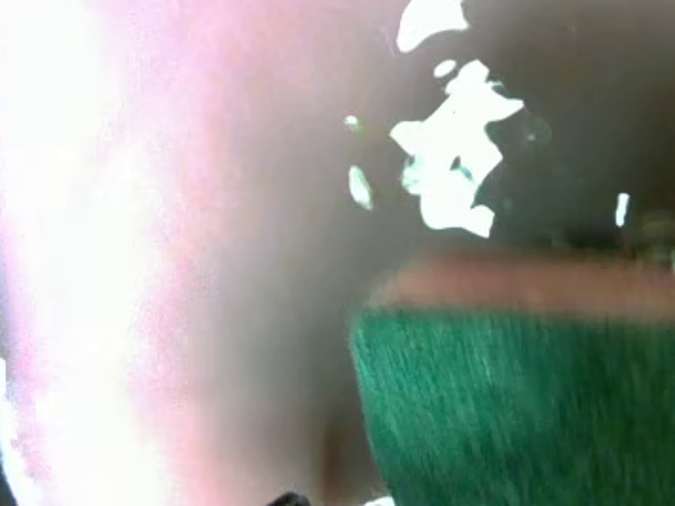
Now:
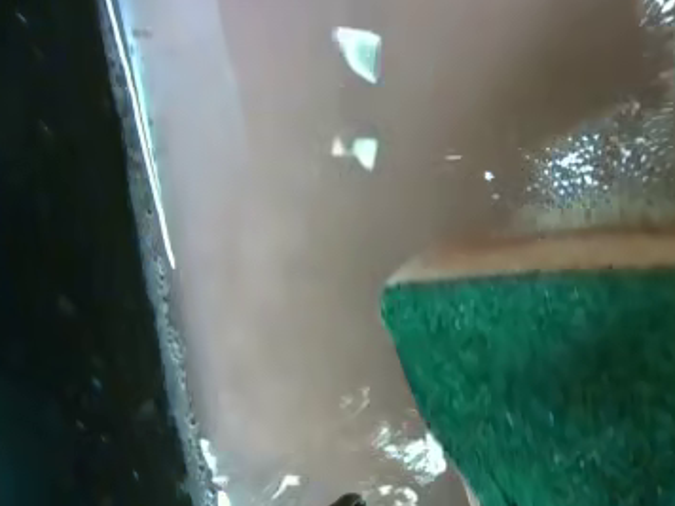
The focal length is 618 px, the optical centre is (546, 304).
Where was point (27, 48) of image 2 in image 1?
out of view
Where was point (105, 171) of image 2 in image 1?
out of view
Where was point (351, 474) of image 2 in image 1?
out of view
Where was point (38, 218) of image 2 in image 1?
out of view
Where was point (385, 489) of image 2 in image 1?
out of view
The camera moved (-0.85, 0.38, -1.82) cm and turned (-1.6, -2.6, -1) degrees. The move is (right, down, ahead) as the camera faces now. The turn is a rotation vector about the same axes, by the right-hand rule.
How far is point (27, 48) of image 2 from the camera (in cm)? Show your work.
In image 1: out of view, so can't triangulate
Estimated depth ≈ 9.5 cm
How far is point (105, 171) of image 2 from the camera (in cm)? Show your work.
In image 1: out of view, so can't triangulate
Estimated depth ≈ 10.8 cm
